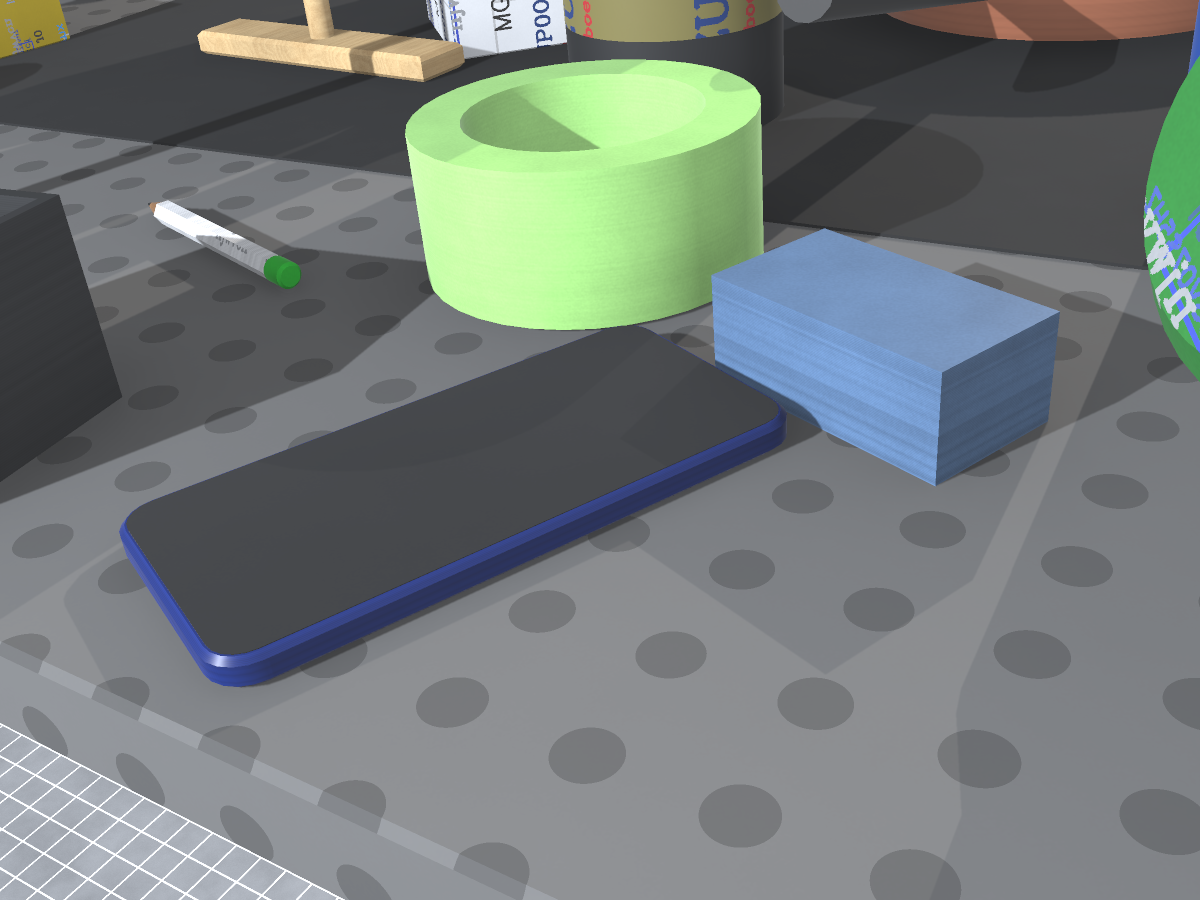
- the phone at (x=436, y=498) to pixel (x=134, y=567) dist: 7 cm.
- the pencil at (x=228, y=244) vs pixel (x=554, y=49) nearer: The pencil at (x=228, y=244).
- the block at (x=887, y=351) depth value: 30 cm.
